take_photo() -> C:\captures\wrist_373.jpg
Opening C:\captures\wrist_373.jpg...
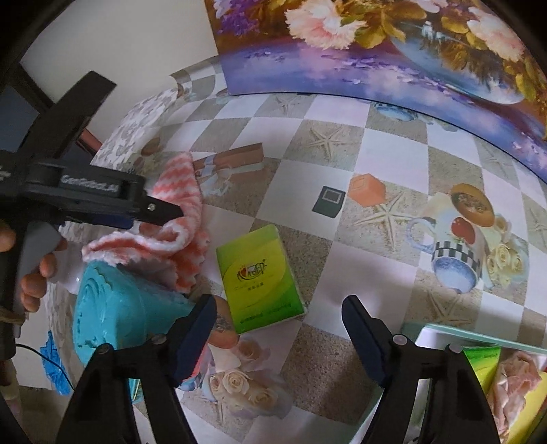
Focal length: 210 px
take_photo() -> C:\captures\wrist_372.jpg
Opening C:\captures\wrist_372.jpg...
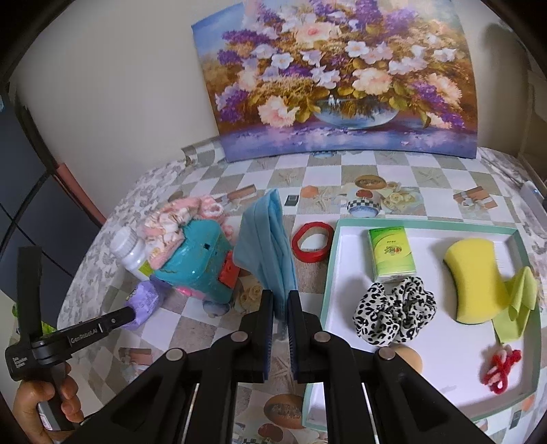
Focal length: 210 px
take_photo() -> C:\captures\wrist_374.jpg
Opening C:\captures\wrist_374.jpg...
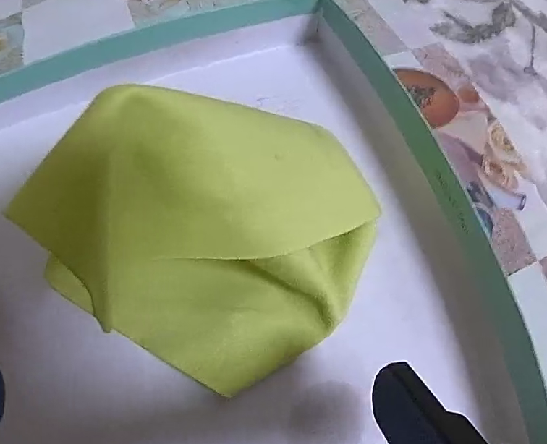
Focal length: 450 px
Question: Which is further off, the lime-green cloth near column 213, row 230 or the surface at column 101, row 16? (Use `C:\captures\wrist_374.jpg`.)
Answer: the surface at column 101, row 16

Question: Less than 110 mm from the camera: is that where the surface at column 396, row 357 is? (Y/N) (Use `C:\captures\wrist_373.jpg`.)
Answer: Y

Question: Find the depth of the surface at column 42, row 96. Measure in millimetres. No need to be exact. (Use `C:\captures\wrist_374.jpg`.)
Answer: 182 mm

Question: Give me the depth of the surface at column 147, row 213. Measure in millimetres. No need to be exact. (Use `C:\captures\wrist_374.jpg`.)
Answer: 102 mm

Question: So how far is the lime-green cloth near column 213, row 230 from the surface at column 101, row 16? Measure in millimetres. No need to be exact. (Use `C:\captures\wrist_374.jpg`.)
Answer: 182 mm

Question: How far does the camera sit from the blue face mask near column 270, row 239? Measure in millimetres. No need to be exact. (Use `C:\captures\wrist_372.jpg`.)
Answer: 116 mm

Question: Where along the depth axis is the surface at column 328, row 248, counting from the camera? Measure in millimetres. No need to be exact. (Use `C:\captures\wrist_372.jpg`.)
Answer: 248 mm

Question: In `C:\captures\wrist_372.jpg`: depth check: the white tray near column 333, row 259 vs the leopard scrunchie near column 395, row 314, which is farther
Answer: the white tray

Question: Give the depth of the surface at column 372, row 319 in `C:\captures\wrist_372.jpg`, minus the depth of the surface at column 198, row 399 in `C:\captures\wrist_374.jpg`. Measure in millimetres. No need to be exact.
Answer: 23 mm

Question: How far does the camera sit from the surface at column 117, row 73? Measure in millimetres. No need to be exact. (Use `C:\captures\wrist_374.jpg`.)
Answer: 189 mm

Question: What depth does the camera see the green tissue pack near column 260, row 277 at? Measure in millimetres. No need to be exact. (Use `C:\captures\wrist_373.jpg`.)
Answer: 129 mm

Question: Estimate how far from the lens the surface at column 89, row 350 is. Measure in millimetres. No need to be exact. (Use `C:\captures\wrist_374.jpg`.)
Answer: 145 mm

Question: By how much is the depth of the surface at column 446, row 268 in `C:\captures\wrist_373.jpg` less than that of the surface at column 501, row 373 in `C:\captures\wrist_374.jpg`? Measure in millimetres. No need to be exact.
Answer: 23 mm

